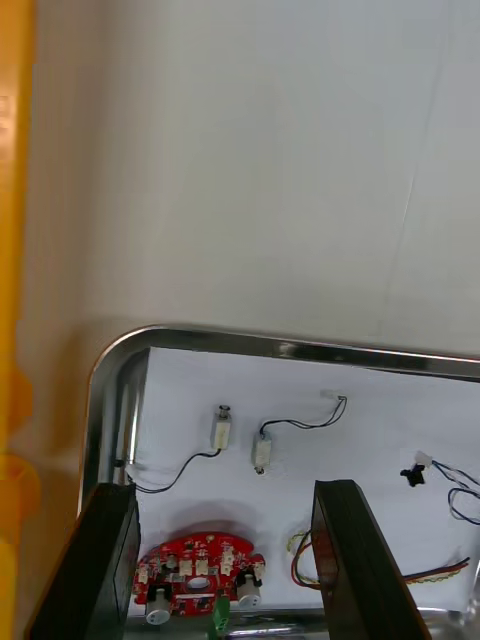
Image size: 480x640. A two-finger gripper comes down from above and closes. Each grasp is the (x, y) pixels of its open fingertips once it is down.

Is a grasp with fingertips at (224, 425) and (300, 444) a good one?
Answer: No

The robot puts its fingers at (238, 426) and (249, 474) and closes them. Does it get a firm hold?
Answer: No

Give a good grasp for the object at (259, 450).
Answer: [[236, 444], [282, 449]]

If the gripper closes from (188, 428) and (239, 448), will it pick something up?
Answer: Yes

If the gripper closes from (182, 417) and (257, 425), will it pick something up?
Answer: Yes

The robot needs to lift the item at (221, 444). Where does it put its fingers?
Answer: [[195, 422], [244, 428]]

